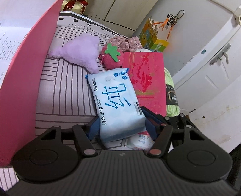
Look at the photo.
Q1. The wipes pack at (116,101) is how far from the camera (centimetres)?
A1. 16.1 cm.

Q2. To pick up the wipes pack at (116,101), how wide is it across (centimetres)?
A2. 6.1 cm.

